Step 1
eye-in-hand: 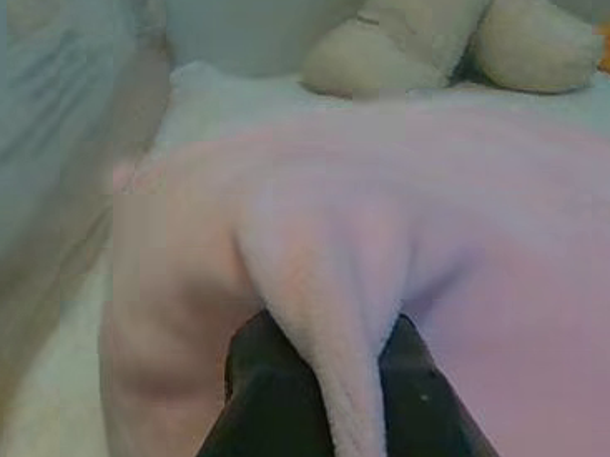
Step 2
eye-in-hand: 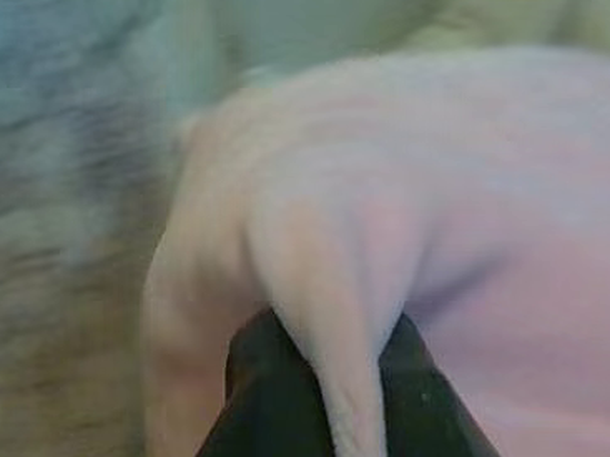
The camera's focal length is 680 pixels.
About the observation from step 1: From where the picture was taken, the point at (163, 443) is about thirteen centimetres away.
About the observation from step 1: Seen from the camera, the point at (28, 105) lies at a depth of fifty-seven centimetres.
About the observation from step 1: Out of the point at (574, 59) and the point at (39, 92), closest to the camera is the point at (39, 92).
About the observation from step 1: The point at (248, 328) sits eight centimetres from the camera.
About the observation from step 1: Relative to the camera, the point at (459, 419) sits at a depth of seven centimetres.
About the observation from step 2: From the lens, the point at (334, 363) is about seven centimetres away.
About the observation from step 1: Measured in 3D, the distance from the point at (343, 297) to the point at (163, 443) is seven centimetres.
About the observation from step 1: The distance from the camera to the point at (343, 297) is seven centimetres.
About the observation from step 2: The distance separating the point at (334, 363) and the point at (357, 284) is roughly one centimetre.
